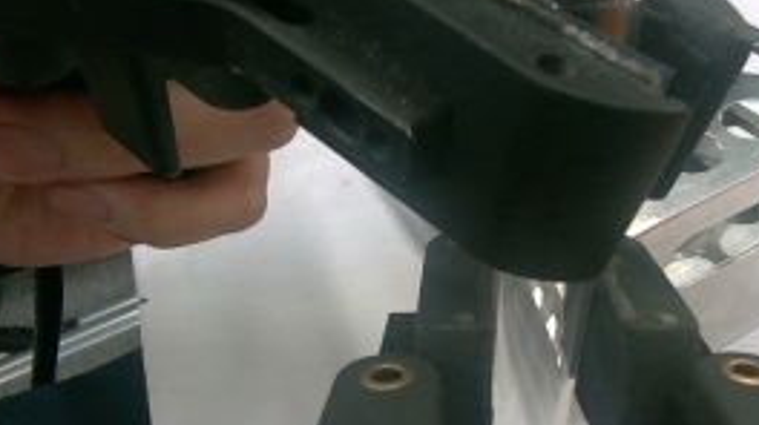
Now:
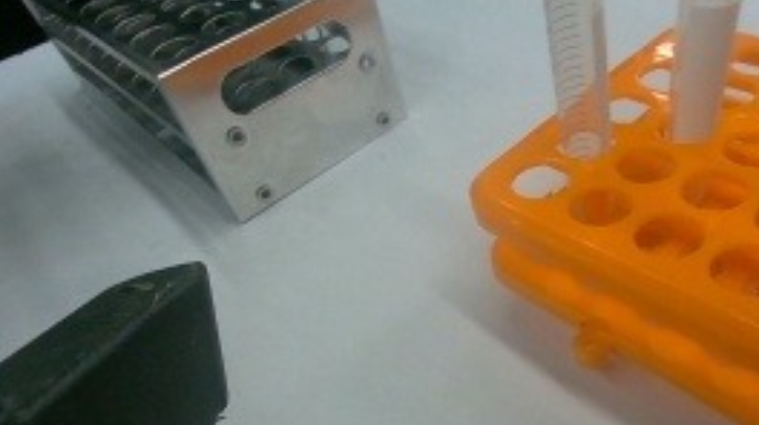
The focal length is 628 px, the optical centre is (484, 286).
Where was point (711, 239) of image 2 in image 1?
out of view
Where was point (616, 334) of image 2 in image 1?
out of view
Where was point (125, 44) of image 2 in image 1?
hidden
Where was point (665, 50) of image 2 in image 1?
out of view
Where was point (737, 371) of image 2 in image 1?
out of view
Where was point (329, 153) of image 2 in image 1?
[738, 327]
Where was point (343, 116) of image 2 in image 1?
out of view
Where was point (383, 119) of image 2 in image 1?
out of view
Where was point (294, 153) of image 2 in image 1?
[703, 330]
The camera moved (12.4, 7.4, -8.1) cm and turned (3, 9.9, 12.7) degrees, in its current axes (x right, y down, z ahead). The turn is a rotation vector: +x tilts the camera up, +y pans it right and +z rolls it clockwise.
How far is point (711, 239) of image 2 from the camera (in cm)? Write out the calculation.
Same point in image 1: out of view, so can't triangulate
Depth ≈ 16.0 cm
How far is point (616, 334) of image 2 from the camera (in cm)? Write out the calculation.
Same point in image 1: out of view, so can't triangulate
Depth ≈ 18.0 cm
